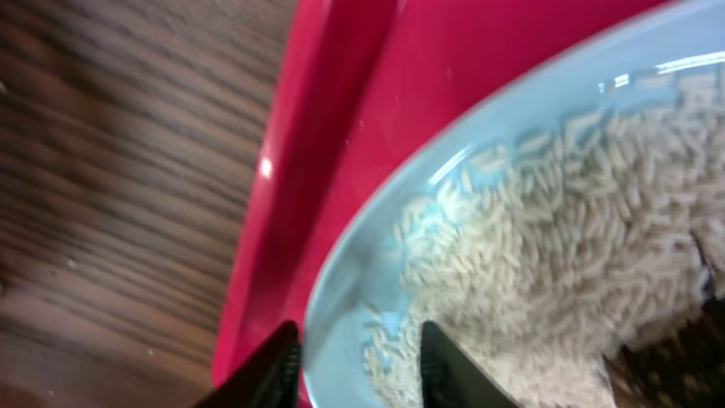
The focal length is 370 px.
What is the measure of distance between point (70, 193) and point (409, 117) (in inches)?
3.93

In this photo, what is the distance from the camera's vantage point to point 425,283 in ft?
0.369

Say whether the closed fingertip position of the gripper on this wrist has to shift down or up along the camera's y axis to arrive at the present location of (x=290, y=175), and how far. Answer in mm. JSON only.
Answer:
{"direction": "up", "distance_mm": 42}

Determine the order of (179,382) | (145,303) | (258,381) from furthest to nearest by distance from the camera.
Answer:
(179,382)
(145,303)
(258,381)

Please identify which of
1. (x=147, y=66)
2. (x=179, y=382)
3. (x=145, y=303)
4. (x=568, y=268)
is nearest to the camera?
(x=147, y=66)

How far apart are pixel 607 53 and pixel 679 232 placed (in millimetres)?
55

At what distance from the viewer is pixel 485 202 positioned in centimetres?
10.0

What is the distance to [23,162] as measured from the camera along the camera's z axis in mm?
103

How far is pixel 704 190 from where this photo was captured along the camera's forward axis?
0.093 metres

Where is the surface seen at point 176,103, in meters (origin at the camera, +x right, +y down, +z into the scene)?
(-0.045, -0.024, 0.089)

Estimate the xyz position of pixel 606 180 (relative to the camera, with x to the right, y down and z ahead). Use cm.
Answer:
(6.4, -0.6, 9.5)

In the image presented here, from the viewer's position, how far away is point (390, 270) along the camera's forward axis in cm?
11.1

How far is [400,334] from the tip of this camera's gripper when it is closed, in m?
0.031

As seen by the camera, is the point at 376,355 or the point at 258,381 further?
the point at 376,355

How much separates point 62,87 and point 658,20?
5.39 inches

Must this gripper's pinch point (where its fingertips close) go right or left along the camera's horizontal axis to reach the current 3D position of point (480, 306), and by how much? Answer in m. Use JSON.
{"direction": "right", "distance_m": 0.038}

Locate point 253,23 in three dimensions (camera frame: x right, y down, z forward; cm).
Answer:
(-2.3, -3.8, 7.8)

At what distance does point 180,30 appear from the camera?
81mm

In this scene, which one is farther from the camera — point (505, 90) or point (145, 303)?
point (145, 303)

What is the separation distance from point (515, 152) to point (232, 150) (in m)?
0.073

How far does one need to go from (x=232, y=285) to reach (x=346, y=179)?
0.172 ft

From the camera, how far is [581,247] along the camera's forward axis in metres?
0.103

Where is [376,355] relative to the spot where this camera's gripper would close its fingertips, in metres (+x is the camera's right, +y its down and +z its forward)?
(0.006, 0.016, 0.028)

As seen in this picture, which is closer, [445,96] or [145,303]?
[445,96]

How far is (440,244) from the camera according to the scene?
10.6 cm

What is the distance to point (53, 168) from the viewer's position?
103mm
